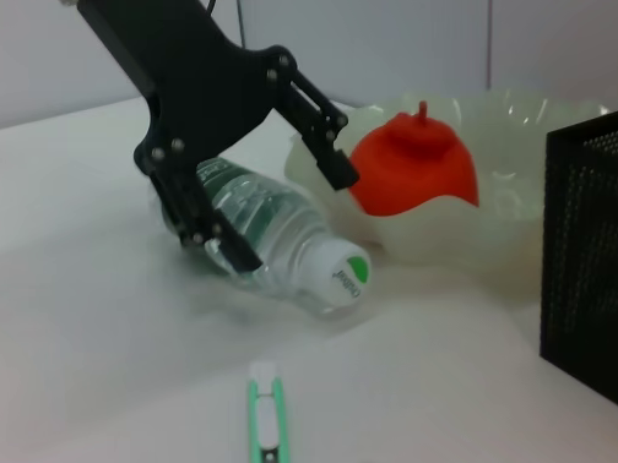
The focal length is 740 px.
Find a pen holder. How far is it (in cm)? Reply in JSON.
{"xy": [600, 206], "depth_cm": 28.7}
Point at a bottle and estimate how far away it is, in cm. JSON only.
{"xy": [314, 268], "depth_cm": 36.7}
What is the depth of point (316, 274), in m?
0.366
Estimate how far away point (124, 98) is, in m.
0.857
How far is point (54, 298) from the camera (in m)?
0.442
